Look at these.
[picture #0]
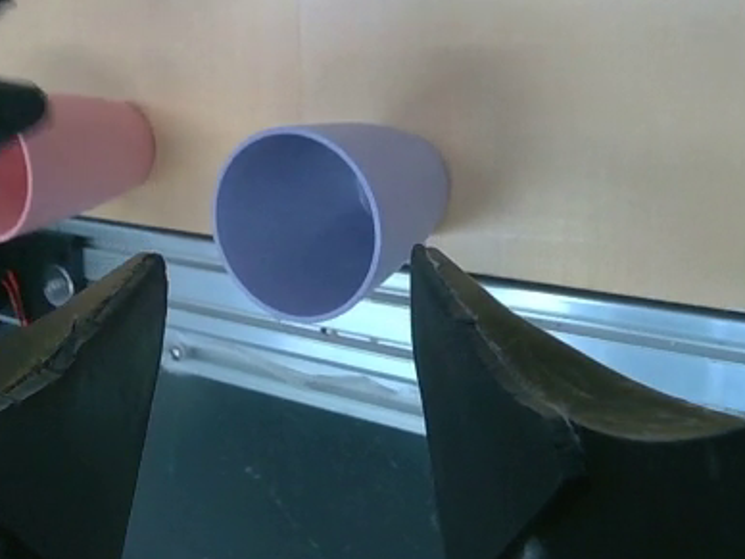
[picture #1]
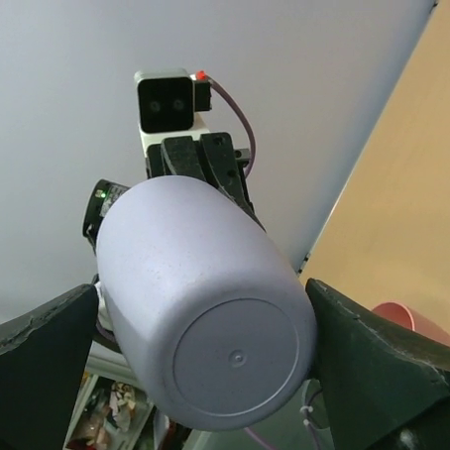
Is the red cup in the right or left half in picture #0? Left.
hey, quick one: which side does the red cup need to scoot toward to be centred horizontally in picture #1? Left.
